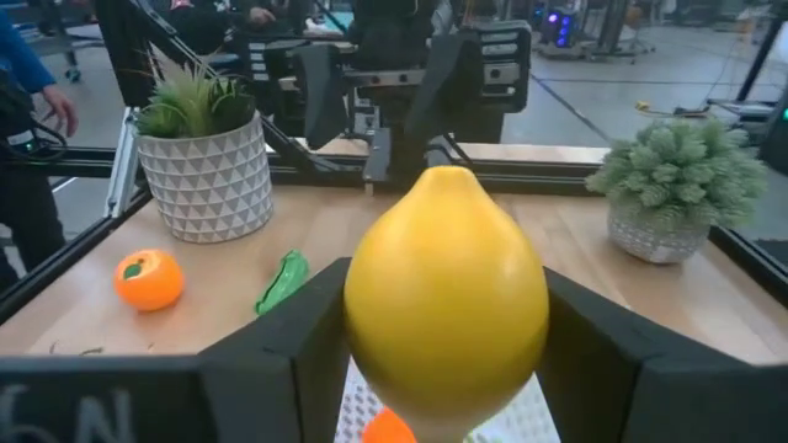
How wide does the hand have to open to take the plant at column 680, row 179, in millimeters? Around 108 millimeters.
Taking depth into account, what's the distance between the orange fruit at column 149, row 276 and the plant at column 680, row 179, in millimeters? Around 494 millimeters.
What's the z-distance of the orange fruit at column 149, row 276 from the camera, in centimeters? Around 34.3 centimeters.
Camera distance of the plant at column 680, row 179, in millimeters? Around 375 millimeters.
